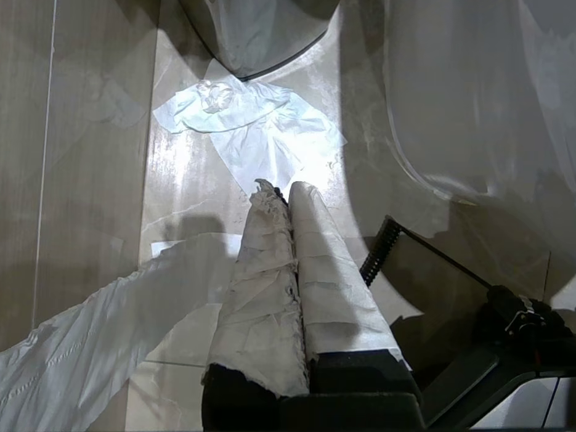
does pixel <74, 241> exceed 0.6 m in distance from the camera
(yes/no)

No

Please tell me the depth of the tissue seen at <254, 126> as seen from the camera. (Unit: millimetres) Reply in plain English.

From where the picture was taken, the tissue seen at <254, 126> is about 546 mm away.

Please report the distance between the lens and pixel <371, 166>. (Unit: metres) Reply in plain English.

The depth of pixel <371, 166> is 0.566 m.

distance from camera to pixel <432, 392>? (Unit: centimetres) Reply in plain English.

Pixel <432, 392> lies at roughly 40.2 cm from the camera.

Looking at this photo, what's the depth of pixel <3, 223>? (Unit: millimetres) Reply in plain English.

Pixel <3, 223> sits 240 mm from the camera.

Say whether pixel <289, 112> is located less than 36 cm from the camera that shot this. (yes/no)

No

